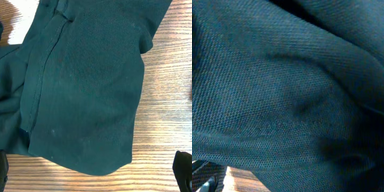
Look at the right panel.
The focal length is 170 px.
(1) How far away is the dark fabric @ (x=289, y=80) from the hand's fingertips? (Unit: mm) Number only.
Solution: 49
